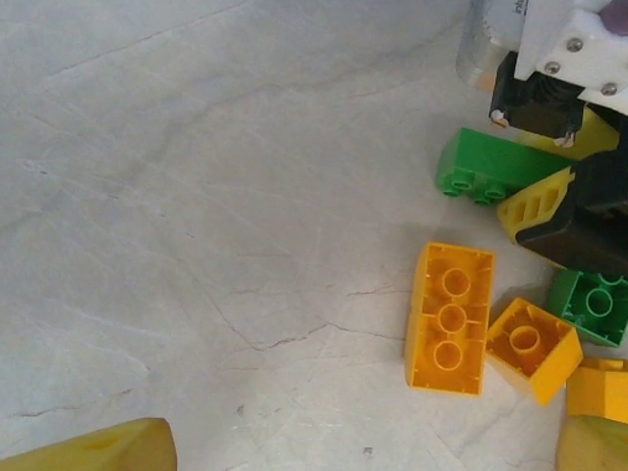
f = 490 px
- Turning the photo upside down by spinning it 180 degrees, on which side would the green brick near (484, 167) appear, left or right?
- Left
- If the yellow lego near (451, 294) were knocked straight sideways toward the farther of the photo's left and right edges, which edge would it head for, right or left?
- Left
